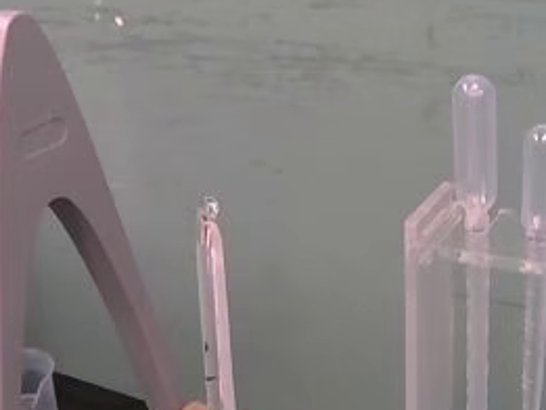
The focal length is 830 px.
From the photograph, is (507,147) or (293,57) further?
(293,57)

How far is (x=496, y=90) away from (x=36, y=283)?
0.59m

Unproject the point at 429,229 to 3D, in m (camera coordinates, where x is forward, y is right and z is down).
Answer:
(0.319, 0.059, 0.009)

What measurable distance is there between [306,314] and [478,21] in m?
0.32

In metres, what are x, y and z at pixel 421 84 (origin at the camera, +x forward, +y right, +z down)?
(0.647, 0.112, -0.092)

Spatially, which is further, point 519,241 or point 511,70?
point 511,70

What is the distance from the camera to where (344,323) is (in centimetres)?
76.6

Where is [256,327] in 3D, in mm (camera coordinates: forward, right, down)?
(824, -18, 122)

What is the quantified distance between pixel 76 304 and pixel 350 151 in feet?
1.35

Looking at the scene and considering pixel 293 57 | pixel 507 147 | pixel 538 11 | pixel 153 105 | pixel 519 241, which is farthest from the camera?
pixel 153 105

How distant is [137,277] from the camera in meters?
0.41

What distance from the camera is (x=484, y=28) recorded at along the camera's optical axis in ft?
1.99

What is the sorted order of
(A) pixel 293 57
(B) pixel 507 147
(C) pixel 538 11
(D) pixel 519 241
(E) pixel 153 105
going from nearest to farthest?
1. (D) pixel 519 241
2. (C) pixel 538 11
3. (B) pixel 507 147
4. (A) pixel 293 57
5. (E) pixel 153 105

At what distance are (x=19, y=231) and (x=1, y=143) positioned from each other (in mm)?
39

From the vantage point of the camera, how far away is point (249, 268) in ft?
2.63

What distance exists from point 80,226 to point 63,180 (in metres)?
0.03

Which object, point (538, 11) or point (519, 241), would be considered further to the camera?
point (538, 11)

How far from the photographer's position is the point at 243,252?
798mm

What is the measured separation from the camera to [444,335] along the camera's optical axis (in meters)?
0.35

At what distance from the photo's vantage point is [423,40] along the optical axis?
63.4 cm

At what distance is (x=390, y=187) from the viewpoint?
693 mm

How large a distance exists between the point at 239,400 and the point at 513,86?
0.44 m

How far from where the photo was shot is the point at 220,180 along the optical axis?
2.562 ft
